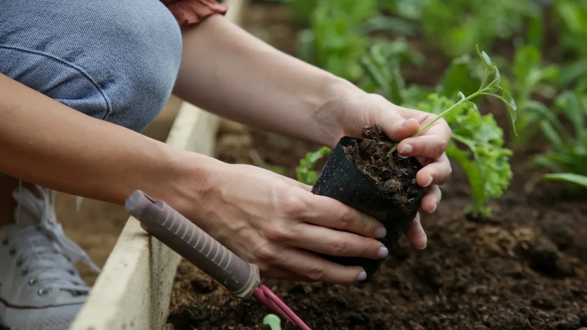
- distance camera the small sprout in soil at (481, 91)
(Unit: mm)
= 671
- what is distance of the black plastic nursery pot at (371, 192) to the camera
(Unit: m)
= 0.669
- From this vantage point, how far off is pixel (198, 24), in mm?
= 824
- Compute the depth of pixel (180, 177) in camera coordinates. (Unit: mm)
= 661
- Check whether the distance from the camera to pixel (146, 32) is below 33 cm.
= no
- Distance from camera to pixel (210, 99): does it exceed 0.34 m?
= yes
